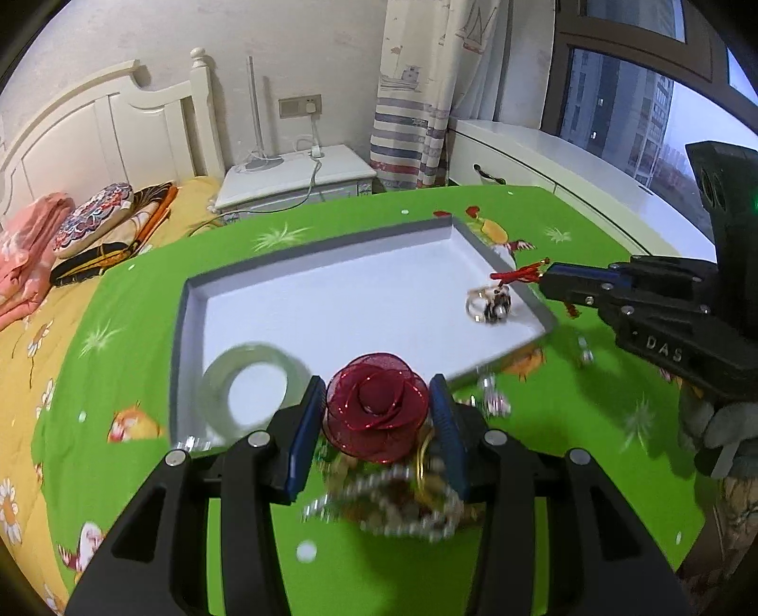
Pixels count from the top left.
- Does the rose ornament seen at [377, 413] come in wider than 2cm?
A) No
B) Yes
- B
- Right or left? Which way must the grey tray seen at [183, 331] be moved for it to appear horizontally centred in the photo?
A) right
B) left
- A
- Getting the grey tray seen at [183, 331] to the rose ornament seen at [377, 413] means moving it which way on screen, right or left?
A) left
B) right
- B
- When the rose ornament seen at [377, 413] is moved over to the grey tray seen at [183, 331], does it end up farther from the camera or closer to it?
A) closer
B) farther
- B
